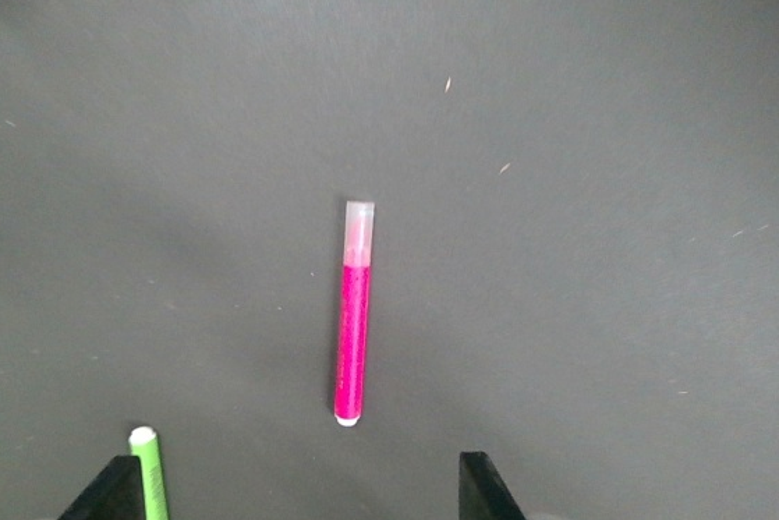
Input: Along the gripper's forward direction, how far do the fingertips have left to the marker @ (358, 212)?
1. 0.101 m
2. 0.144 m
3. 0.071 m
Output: 2
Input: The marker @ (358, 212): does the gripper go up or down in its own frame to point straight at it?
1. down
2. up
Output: 2
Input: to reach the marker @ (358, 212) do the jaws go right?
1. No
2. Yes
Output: 2
